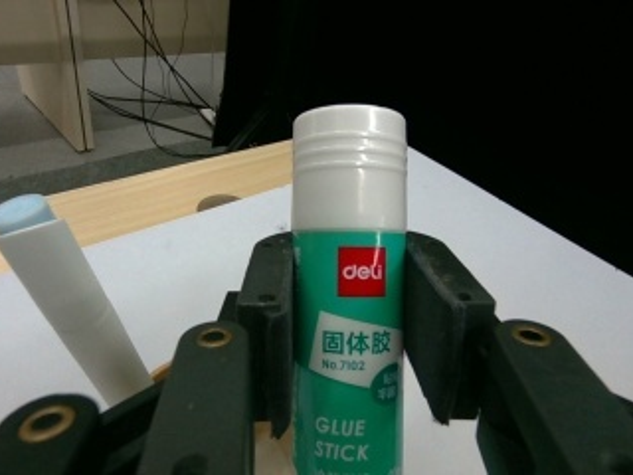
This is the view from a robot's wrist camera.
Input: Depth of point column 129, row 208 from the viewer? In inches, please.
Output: 14.1 inches or so.
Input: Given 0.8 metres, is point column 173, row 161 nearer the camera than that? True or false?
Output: false
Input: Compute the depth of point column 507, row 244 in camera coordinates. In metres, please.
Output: 0.393 metres.
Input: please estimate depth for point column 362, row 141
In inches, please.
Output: Depth: 3.2 inches.
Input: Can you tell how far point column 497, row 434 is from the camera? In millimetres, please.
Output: The depth is 62 millimetres.
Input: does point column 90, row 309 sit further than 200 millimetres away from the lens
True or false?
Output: false
